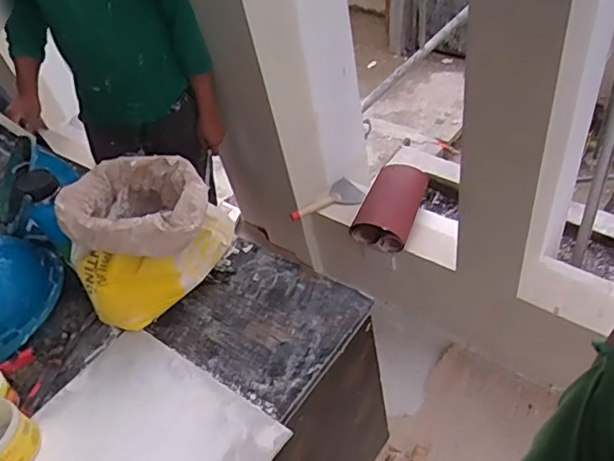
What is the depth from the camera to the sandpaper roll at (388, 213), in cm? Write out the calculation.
Edge pixels: (407, 165), (375, 246)
Physical size parallel to the image plane ≈ 28.9 cm
Size in pixels = √((407 - 375)² + (246 - 165)²) = 87 px
Focal length ≈ 530 px
Depth = focal length × physical size / size in pixels = 530 × 28.9 / 87 = 176.1 cm
